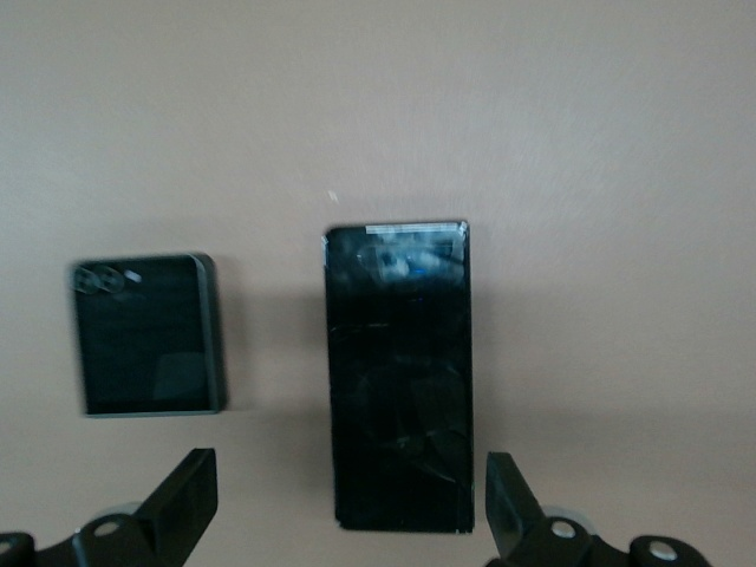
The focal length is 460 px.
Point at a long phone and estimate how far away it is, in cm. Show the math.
Position in the image: (398, 378)
Edge pixels: (396, 223), (402, 531)
Span in pixels = √((402 - 396)² + (531 - 223)²) = 308 px
Physical span ≈ 15.5 cm
Distance from the camera = focal length · physical span / span in pixels = 460 · 15.5 / 308 = 23.1 cm
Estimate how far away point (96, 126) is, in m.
0.235
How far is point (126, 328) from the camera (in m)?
0.233
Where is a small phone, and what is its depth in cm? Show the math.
Position in the image: (148, 337)
Edge pixels: (142, 257), (155, 414)
Span in pixels = √((155 - 142)² + (414 - 257)²) = 158 px
Physical span ≈ 8.2 cm
Distance from the camera = focal length · physical span / span in pixels = 460 · 8.2 / 158 = 23.9 cm
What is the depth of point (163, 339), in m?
0.233
